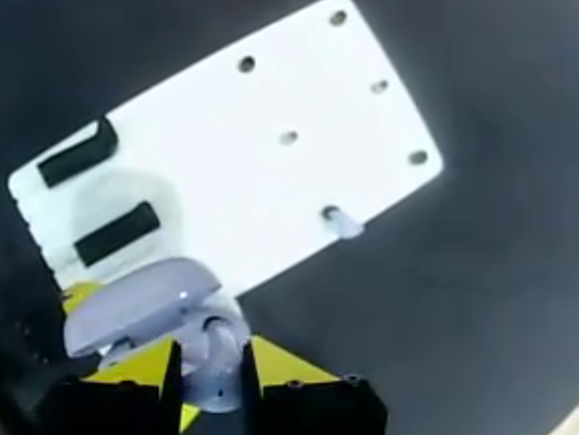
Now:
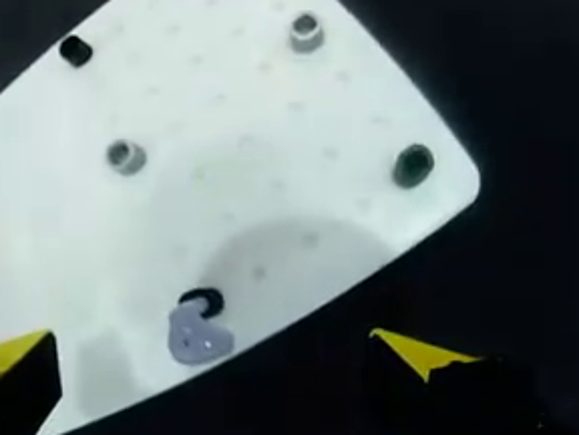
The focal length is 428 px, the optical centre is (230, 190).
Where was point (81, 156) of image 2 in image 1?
[260, 132]
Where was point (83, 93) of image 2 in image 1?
[254, 91]
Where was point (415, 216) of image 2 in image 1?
[416, 179]
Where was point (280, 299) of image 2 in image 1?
[365, 211]
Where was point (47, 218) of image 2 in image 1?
[234, 168]
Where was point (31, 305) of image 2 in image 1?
[222, 221]
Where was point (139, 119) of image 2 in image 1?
[294, 117]
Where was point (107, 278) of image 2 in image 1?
[278, 203]
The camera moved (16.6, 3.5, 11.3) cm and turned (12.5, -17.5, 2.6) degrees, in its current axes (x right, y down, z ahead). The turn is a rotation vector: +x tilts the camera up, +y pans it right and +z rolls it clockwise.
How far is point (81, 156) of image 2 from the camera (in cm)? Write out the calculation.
In image 1: (260, 132)
Lens distortion: too large to triangulate
Depth: about 16.5 cm
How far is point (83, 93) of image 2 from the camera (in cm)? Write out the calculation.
In image 1: (254, 91)
Lens distortion: too large to triangulate
Depth: about 17.2 cm
